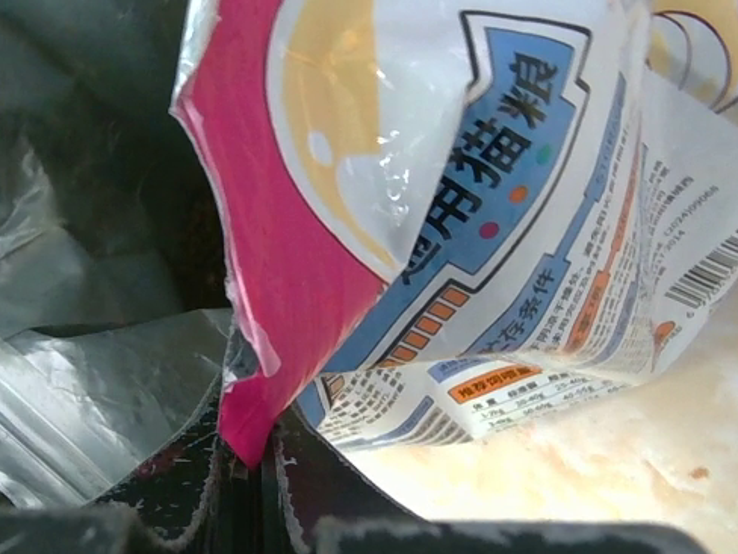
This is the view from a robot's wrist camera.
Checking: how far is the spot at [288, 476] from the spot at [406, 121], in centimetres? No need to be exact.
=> Estimated: 7 cm.
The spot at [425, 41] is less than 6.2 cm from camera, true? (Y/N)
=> N
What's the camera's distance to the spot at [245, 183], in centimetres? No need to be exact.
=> Depth: 10 cm.
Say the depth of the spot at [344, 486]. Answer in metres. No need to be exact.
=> 0.08 m, roughly.
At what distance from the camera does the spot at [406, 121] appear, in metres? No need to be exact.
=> It's about 0.12 m away.
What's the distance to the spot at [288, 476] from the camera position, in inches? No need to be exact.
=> About 3 in.
